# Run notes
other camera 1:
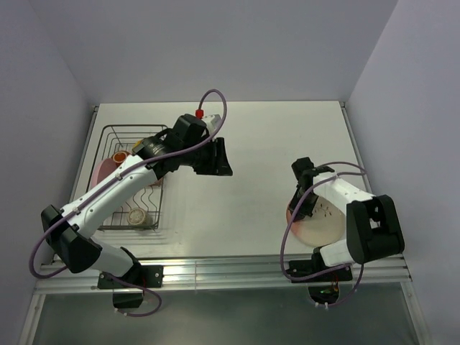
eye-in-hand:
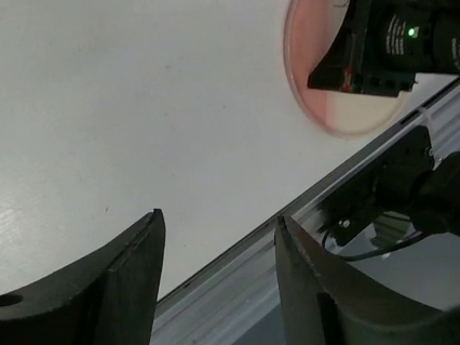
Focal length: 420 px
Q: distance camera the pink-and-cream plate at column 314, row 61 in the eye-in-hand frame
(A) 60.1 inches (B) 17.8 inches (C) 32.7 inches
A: (B) 17.8 inches
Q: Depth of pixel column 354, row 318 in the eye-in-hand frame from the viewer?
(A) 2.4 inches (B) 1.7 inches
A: (A) 2.4 inches
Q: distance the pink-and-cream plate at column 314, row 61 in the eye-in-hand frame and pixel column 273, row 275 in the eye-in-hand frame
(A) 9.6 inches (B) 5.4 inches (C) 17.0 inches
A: (A) 9.6 inches
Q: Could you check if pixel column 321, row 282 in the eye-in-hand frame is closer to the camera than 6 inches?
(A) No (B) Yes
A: (B) Yes
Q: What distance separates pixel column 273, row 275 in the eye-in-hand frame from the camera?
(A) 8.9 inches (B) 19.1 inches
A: (B) 19.1 inches
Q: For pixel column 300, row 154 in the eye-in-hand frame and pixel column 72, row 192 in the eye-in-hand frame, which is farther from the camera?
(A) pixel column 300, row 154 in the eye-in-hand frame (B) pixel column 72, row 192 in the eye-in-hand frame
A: (A) pixel column 300, row 154 in the eye-in-hand frame
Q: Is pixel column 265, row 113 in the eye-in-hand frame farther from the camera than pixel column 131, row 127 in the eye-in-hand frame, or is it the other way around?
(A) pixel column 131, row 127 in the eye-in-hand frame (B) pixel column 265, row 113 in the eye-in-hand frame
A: (B) pixel column 265, row 113 in the eye-in-hand frame
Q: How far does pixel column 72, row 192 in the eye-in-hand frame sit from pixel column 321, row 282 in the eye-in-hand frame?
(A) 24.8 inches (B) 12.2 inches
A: (B) 12.2 inches
